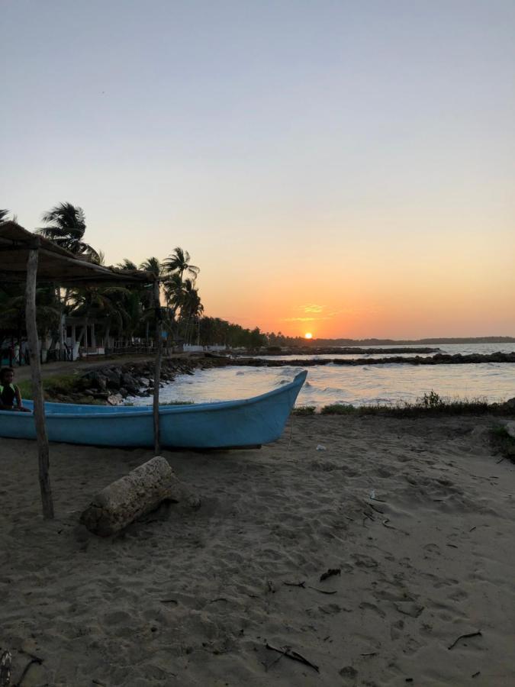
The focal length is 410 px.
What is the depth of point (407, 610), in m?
2.986
